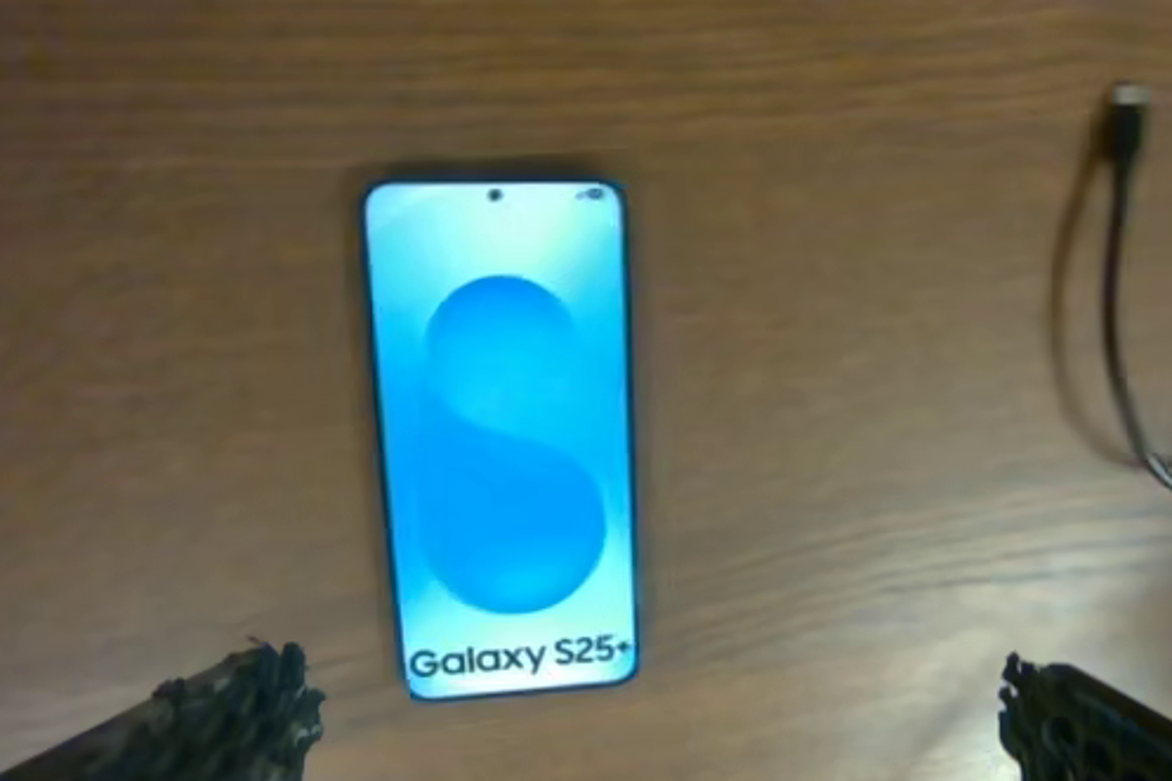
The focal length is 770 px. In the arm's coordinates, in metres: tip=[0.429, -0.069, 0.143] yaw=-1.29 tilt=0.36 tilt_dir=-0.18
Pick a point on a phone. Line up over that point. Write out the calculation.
Phone: pixel (494, 256)
Spot straight below the gripper: (594, 474)
Gap right in the picture ≈ -0.029 m
Gap up in the picture ≈ 0.066 m
Picture right, in the arm's axes = (cos(yaw), sin(yaw)) = (cos(-1.29), sin(-1.29)) = (0.277, -0.961)
Picture up, in the arm's axes = (-sin(yaw), cos(yaw)) = (0.961, 0.277)
Move = gap right × picture right + gap up × picture up = -0.029 × (0.277, -0.961) + 0.066 × (0.961, 0.277) = (0.055, 0.046) m
Goal = tip + move = (0.429, -0.069) + (0.055, 0.046) = (0.484, -0.023) m
Length of the move = √(0.055² + 0.046²) = 0.072 m
Lined up already (within 0.02 m)? 0.072 ≥ 0.02, so no
